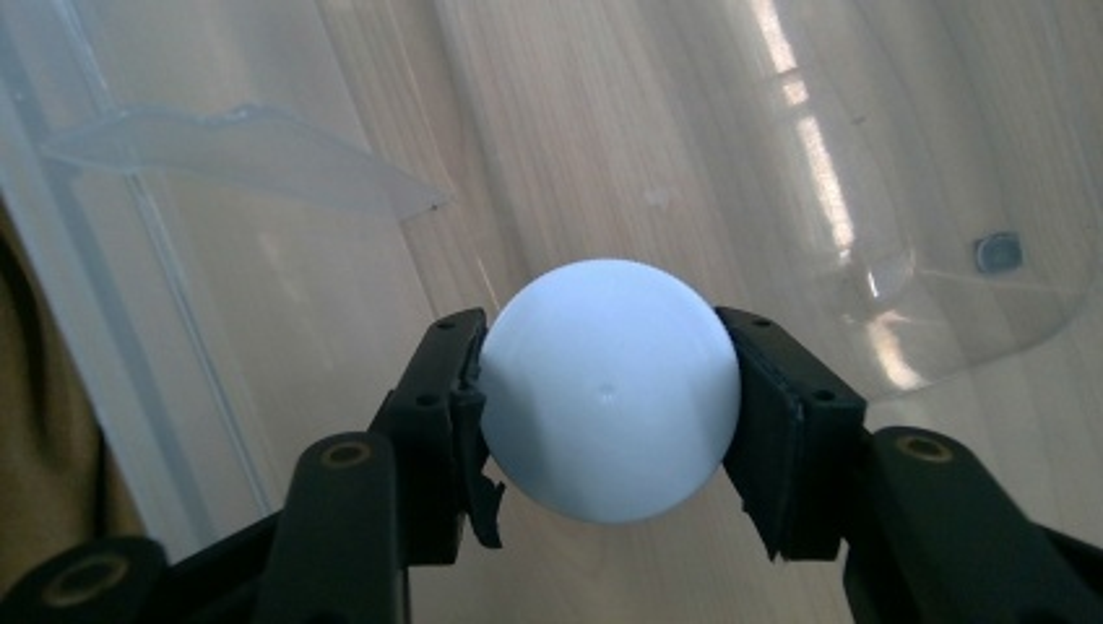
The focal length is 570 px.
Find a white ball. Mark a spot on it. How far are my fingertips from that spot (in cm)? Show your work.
Where the fingertips would meet: at (595, 345), depth ≈ 11.2 cm
White ball: at (610, 367), depth ≈ 8.6 cm
Forward = object depth - fingertip depth = 8.6 - 11.2 = -2.6 cm
Right of the fingertips ≈ 0.0 cm
Down from the fingertips ≈ 0.2 cm
Straight-line distance = √(forward² + right² + down²) = √((-2.6)² + 0.0² + 0.2²) = 2.6 cm
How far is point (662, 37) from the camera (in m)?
0.149
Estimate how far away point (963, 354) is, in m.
0.153
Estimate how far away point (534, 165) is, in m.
0.154
